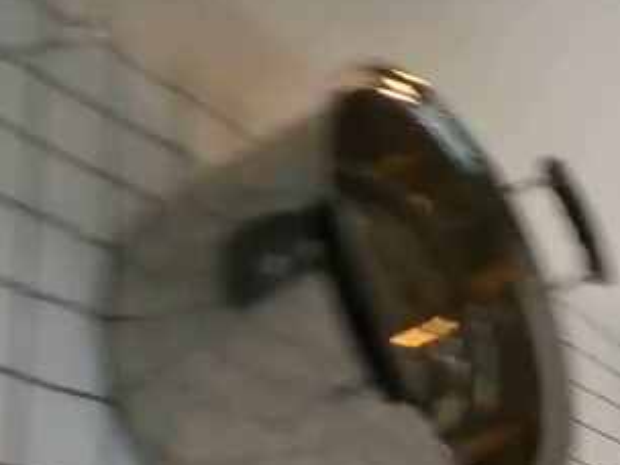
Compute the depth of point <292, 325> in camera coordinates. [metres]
0.505 m.
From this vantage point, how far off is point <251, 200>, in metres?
0.538 m.
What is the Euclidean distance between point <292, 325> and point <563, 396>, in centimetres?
18.3 cm.
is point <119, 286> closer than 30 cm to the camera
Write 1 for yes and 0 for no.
0
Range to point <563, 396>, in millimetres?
619 mm.
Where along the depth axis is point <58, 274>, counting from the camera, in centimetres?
56.1 cm.
